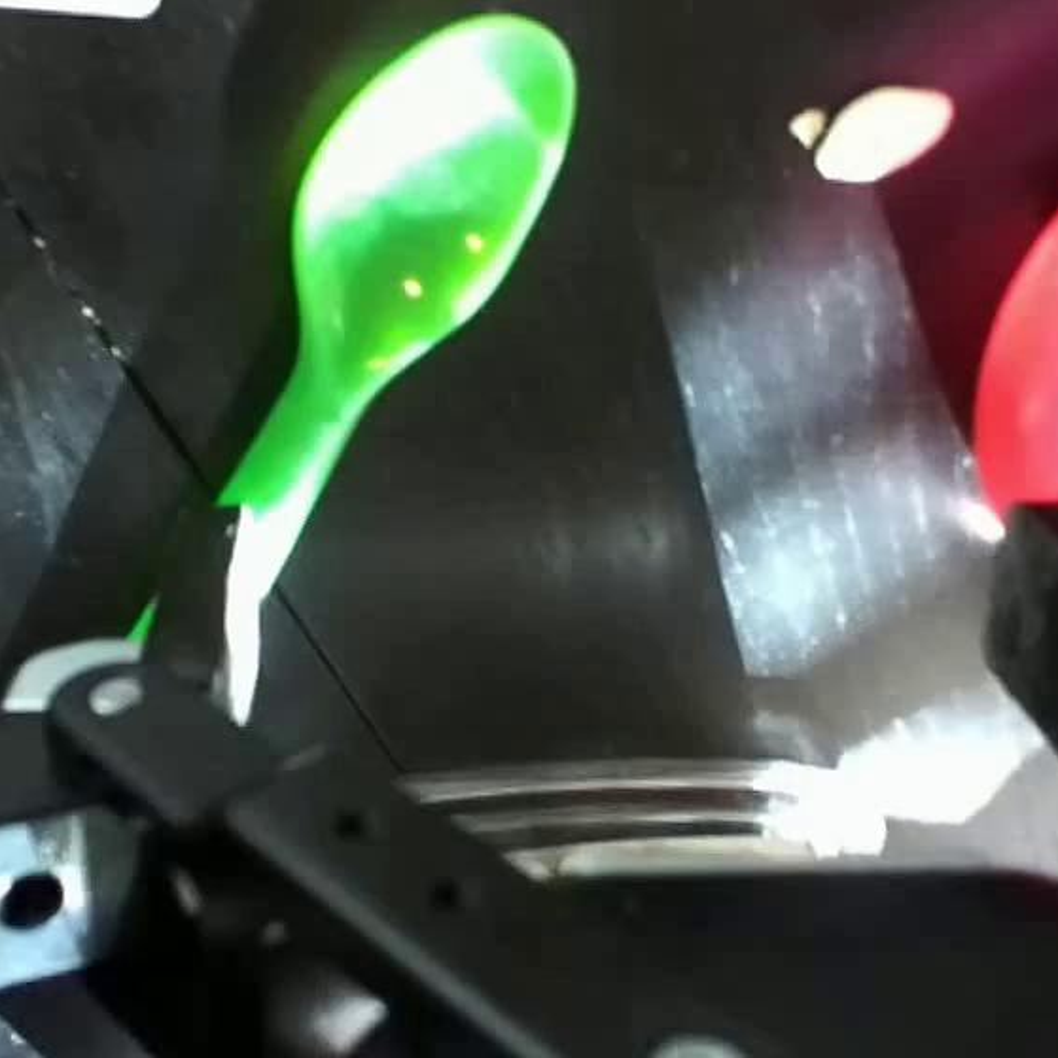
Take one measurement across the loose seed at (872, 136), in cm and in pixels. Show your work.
Physical span: about 2.3 cm
Edges: (816, 168), (946, 95)
Span in the image = sqrt((946 - 816)^2 + (168 - 95)^2) = 149 px
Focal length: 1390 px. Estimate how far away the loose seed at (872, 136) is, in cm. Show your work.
Distance from the camera = focal length * physical span / span in the image = 1390 * 2.3 / 149 = 21.5 cm
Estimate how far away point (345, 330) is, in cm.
20.1
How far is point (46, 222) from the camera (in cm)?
19.0
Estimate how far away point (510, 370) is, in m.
0.219
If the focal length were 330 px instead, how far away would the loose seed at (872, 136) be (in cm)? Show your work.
Distance from the camera = focal length * physical span / span in the image = 330 * 2.3 / 149 = 5.1 cm
